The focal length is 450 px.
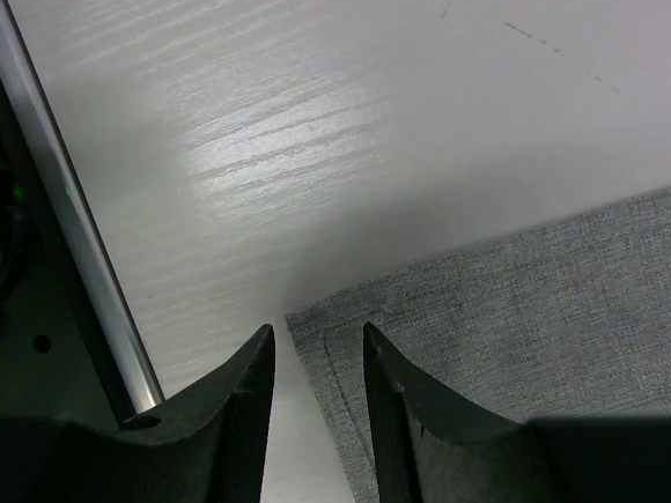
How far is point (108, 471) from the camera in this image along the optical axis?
0.041 meters

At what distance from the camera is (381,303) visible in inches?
6.23

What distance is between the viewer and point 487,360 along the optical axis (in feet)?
0.523

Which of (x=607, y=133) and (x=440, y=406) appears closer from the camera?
(x=440, y=406)

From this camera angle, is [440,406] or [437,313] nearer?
[440,406]

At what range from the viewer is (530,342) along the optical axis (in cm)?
15.8

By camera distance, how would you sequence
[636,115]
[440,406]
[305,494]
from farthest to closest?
[305,494], [636,115], [440,406]

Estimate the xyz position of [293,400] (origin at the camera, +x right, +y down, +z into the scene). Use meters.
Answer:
(-0.016, 0.055, 0.164)

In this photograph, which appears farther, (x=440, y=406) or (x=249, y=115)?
(x=249, y=115)

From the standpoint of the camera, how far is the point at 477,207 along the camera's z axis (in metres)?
0.153

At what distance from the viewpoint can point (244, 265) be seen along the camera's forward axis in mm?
158

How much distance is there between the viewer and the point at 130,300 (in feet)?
0.529

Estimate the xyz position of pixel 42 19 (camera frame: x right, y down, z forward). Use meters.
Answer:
(-0.099, -0.078, 0.149)

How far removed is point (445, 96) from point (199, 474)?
0.132 meters

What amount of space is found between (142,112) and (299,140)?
0.054m

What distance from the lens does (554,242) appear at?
153mm

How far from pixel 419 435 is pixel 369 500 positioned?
125mm

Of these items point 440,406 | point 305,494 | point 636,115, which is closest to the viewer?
point 440,406

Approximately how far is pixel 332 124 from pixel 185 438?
11.8 cm

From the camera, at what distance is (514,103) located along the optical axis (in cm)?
14.9

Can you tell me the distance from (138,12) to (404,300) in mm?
132

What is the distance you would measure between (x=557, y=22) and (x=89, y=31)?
0.152m

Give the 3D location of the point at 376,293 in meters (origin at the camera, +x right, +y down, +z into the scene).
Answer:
(0.014, 0.015, 0.158)
